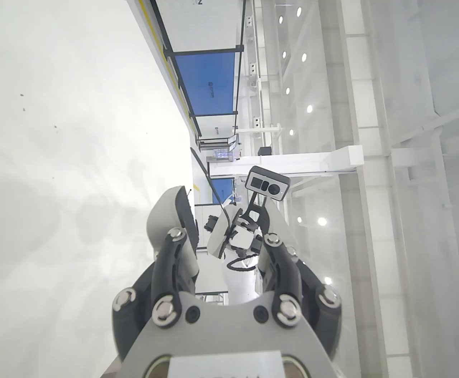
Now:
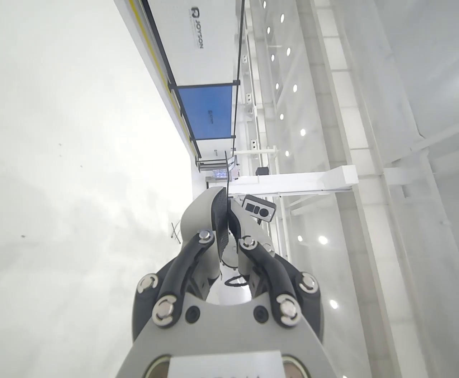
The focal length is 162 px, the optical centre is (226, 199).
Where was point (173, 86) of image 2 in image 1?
[169, 52]
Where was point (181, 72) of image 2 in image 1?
[179, 35]
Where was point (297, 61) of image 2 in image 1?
[308, 24]
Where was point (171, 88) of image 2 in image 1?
[167, 56]
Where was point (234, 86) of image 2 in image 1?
[237, 53]
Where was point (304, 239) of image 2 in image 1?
[304, 221]
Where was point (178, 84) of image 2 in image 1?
[174, 50]
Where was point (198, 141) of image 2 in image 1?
[197, 118]
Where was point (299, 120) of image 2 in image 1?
[306, 95]
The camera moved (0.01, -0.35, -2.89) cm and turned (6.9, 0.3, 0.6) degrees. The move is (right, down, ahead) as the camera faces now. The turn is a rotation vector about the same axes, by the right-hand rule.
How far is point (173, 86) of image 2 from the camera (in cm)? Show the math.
Match in image 1: (169, 52)
Lens distortion: small
Corrected for the turn = (169, 52) rotated by (-6.9, -0.3, -0.6) degrees = (172, 85)
Parallax in x = 172 - 173 = -1 px, too small to triangulate
Depth ≈ 217.2 cm
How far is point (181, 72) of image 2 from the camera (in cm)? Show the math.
Match in image 1: (179, 35)
Lens distortion: small
Corrected for the turn = (179, 35) rotated by (-6.9, -0.3, -0.6) degrees = (182, 71)
Parallax in x = 182 - 181 = 1 px, too small to triangulate
Depth ≈ 199.3 cm
